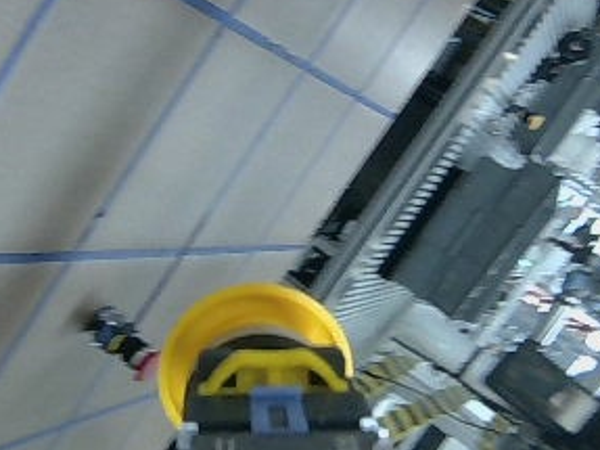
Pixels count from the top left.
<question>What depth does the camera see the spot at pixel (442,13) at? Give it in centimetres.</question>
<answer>135.2cm</answer>
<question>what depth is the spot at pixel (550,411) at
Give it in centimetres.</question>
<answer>45.7cm</answer>
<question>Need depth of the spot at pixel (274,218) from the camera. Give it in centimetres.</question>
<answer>128.9cm</answer>
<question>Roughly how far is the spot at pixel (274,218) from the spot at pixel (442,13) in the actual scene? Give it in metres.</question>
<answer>0.369m</answer>
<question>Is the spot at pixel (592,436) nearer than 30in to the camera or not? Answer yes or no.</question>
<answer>yes</answer>
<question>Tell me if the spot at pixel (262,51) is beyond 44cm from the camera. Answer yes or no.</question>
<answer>yes</answer>
